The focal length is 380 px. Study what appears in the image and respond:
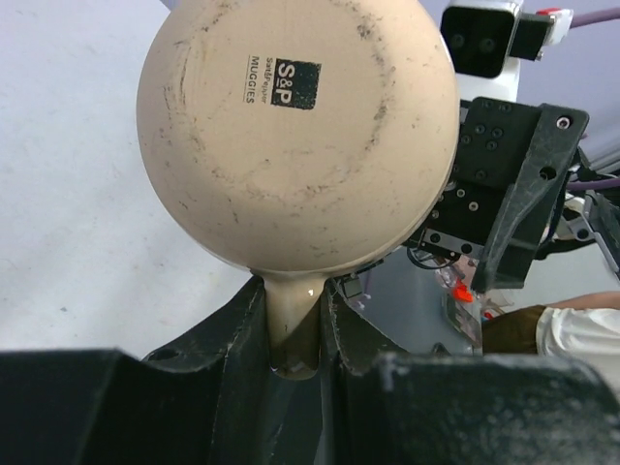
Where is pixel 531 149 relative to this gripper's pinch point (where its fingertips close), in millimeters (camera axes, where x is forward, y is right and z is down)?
(53, 125, -64)

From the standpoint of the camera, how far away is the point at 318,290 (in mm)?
116

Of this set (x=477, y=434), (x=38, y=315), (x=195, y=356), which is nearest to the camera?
(x=477, y=434)

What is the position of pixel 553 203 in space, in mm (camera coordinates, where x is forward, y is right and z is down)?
(200, 130, -17)

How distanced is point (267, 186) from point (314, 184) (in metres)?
0.012

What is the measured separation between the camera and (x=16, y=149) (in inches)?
17.37

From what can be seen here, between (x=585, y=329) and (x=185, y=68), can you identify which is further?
(x=585, y=329)

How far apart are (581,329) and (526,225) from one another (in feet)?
3.952

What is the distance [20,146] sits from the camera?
0.445 meters

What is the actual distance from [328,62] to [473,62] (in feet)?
0.605

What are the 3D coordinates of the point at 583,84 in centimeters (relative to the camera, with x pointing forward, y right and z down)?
(76.5, 56.1, -30.9)

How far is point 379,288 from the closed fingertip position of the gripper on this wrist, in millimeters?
684

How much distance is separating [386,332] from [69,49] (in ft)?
2.345

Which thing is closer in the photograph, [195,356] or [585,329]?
[195,356]

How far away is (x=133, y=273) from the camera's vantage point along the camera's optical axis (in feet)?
1.550

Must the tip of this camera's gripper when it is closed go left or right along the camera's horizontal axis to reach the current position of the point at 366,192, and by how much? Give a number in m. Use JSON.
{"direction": "right", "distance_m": 0.020}

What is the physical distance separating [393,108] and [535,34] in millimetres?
184

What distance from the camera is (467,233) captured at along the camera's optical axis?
0.239 metres

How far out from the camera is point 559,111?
7.97 inches

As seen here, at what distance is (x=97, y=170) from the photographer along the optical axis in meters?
0.497

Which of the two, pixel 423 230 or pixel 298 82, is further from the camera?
pixel 423 230

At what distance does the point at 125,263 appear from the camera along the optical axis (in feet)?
1.544

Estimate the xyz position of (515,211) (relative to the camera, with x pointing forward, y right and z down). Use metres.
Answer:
(0.188, 0.103, -0.013)

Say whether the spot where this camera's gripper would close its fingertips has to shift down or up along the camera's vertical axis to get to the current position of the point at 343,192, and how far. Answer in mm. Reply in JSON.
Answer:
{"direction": "up", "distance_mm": 29}

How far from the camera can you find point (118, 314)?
1.443 feet

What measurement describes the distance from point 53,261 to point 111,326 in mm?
97

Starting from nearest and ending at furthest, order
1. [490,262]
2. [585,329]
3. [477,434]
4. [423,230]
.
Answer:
1. [477,434]
2. [490,262]
3. [423,230]
4. [585,329]
